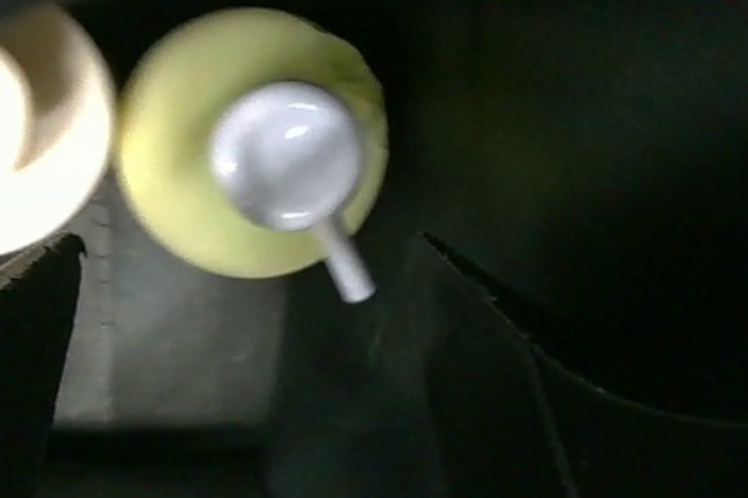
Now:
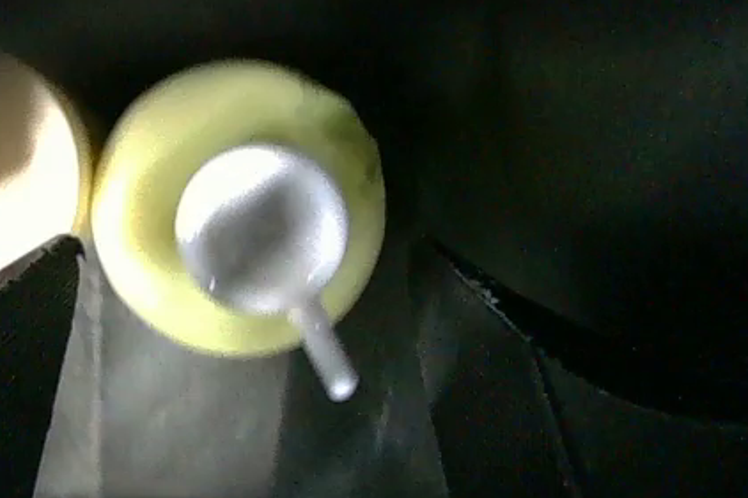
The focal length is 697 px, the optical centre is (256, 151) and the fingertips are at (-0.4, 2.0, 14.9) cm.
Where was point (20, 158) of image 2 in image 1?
[62, 95]
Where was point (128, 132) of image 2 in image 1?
[157, 71]
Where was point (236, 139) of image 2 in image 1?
[262, 76]
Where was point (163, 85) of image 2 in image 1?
[186, 32]
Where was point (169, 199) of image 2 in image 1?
[199, 132]
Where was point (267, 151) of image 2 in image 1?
[298, 85]
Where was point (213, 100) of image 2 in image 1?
[237, 41]
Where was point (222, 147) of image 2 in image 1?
[249, 84]
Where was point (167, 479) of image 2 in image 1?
[173, 397]
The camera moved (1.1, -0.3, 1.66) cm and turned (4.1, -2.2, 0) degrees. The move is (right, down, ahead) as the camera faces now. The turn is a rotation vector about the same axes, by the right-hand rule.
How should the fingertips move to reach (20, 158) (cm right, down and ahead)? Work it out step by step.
Same point in image 1: (62, 95)
Lens distortion: small
Corrected for the turn = (62, 95) rotated by (-4.1, 2.2, 0) degrees = (91, 145)
Shift in x = 91 − 20 = 71 px
Pixels from centre = 91 − 256 = -165 px
Depth = (focal length × move right − pixels from centre × move ahead) / shift = (697 × 1.1 − (-165) × 1.66) / 71 = (766.7 − (-273.9)) / 71 = 1040.6 / 71 = 14.7 cm
Right of the camera = (x − centre x) × depth / focal length = (20 − 256) × 14.7 / 697 = -5.0 cm
Down from the camera = (y − centre y) × depth / focal length = (158 − 151) × 14.7 / 697 = 0.1 cm
From the fingertips = (right, down, depth) − fingertips = (-5.0, 0.1, 14.7) − (-0.4, 2.0, 14.9) = (-4.6, -1.9, -0.2) cm
Would the fingertips close on that exact spot? maybe
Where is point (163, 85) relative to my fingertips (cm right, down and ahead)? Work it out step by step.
Same point in image 1: (186, 32)
Lens distortion: small
Corrected for the turn = (186, 32) rotated by (-4.1, 2.2, 0) degrees = (213, 83)
Shift in x = 213 − 163 = 50 px
Pixels from centre = 213 − 256 = -43 px
Depth = (focal length × move right − pixels from centre × move ahead) / shift = (697 × 1.1 − (-43) × 1.66) / 50 = (766.7 − (-71.38)) / 50 = 838.08 / 50 = 16.8 cm
Right of the camera = (x − centre x) × depth / focal length = (163 − 256) × 16.8 / 697 = -2.2 cm
Down from the camera = (y − centre y) × depth / focal length = (85 − 151) × 16.8 / 697 = -1.6 cm
From the fingertips = (right, down, depth) − fingertips = (-2.2, -1.6, 16.8) − (-0.4, 2.0, 14.9) = (-1.8, -3.6, 1.9) cm
Would the fingertips close on that exact spot? no
